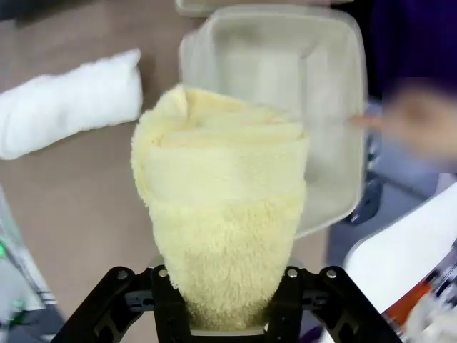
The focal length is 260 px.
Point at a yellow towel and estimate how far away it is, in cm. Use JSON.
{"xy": [218, 160], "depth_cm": 7.7}
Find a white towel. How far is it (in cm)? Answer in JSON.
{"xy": [51, 107], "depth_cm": 22.8}
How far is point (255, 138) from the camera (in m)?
0.082
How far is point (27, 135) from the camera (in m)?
0.228
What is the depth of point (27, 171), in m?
0.294
